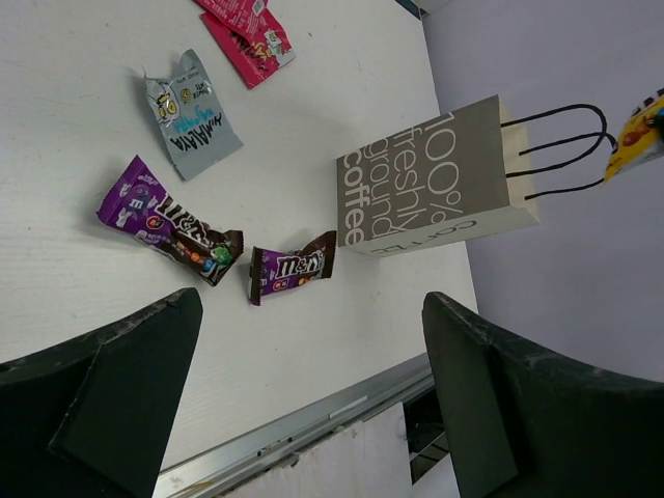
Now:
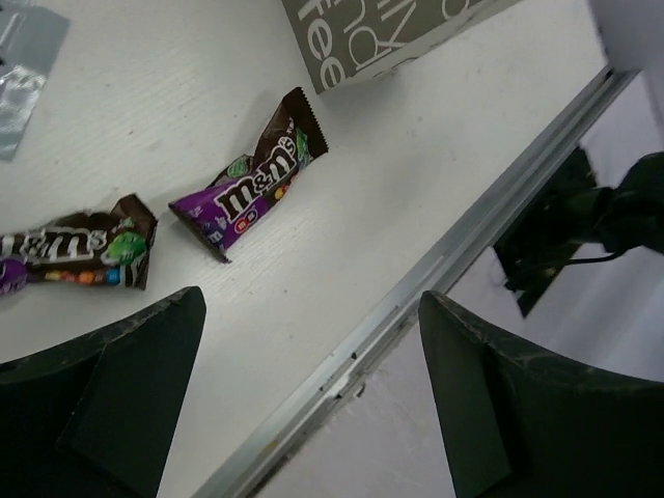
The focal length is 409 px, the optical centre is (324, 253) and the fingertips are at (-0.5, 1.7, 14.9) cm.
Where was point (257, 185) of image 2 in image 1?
[298, 266]
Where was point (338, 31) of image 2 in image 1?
[369, 216]
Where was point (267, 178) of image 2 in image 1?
[304, 265]
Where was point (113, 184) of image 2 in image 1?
[221, 224]
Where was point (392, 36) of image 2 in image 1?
[401, 225]
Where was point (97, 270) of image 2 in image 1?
[203, 256]
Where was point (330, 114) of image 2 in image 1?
[339, 259]
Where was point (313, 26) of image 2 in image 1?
[353, 211]
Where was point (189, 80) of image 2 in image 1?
[278, 200]
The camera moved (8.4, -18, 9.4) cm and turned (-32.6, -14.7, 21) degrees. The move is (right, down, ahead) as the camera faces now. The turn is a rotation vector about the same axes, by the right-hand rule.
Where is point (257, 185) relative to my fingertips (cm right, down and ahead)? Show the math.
Match in image 1: (298, 266)
Lens distortion: small
Corrected for the turn = (298, 266) rotated by (32.6, 14.7, -21) degrees = (367, 1)
Parallax in y = 1 − 185 = -184 px
Pixels from centre = 1 − 253 = -252 px
Depth = (focal length × move down − pixels from centre × move ahead) / parallax = (409 × (-18) − (-252) × 9.4) / (-184) = (-7362 − (-2368.8)) / (-184) = -4993.2 / (-184) = 27.1 cm
Right of the camera = (x − centre x) × depth / focal length = (257 − 324) × 27.1 / 409 = -4.4 cm
Down from the camera = (y − centre y) × depth / focal length = (185 − 253) × 27.1 / 409 = -4.5 cm
From the fingertips = (right, down, depth) − fingertips = (-4.4, -4.5, 27.1) − (-0.5, 1.7, 14.9) = (-3.9, -6.2, 12.2) cm
Is that point where the fingertips would close? no
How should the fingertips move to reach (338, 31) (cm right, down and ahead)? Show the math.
Match in image 1: (369, 216)
Lens distortion: small
Corrected for the turn = (369, 216) rotated by (32.6, 14.7, -21) degrees = (434, -118)
Parallax in y = -118 − 31 = -149 px
Pixels from centre = -118 − 253 = -371 px
Depth = (focal length × move down − pixels from centre × move ahead) / parallax = (409 × (-18) − (-371) × 9.4) / (-149) = (-7362 − (-3487.4)) / (-149) = -3874.6 / (-149) = 26.0 cm
Right of the camera = (x − centre x) × depth / focal length = (338 − 324) × 26.0 / 409 = 0.9 cm
Down from the camera = (y − centre y) × depth / focal length = (31 − 253) × 26.0 / 409 = -14.1 cm
From the fingertips = (right, down, depth) − fingertips = (0.9, -14.1, 26.0) − (-0.5, 1.7, 14.9) = (1.4, -15.8, 11.1) cm
Is that point where the fingertips would close? no
